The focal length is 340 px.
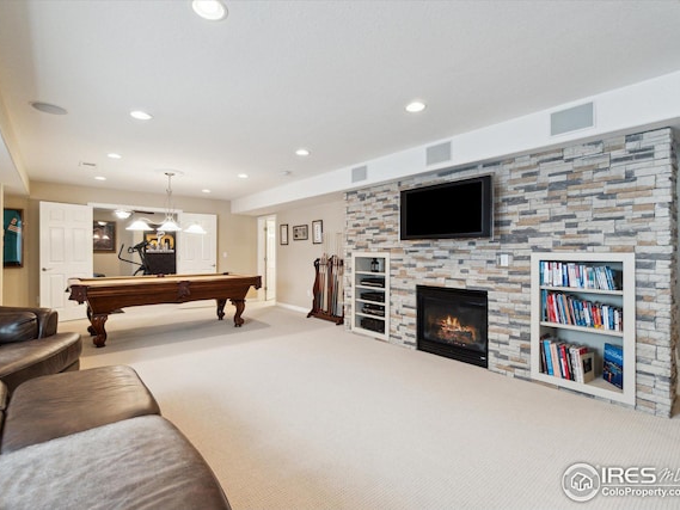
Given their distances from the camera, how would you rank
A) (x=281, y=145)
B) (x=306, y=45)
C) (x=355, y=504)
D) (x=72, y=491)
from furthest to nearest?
(x=281, y=145) > (x=306, y=45) > (x=355, y=504) > (x=72, y=491)

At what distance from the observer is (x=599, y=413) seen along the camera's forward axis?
2606 millimetres

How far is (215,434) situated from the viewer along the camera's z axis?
7.17 feet

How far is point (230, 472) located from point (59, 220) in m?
5.95

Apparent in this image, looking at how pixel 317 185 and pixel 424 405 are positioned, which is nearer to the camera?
pixel 424 405

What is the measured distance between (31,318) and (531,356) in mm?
4490

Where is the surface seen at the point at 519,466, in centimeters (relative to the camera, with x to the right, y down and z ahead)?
(99, 117, 192)

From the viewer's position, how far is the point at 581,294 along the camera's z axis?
10.5ft

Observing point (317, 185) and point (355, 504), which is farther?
point (317, 185)

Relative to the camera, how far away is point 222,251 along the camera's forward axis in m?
7.67

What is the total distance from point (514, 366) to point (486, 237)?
50.5 inches

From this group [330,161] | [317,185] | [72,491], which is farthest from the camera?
[317,185]

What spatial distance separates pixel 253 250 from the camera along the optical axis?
8237 mm

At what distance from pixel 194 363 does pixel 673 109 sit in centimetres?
456

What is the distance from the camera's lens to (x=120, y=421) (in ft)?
4.81

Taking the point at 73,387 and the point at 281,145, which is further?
the point at 281,145

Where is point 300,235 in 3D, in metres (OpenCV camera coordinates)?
(-0.83, -0.39, 6.94)

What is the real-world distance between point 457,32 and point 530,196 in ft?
6.16

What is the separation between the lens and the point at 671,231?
2.58 metres

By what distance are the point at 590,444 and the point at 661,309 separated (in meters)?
1.20

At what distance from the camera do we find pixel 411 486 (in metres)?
1.73

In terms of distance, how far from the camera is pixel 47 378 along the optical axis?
1.93 m

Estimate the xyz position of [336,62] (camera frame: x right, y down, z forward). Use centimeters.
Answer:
(-3, -127, 223)
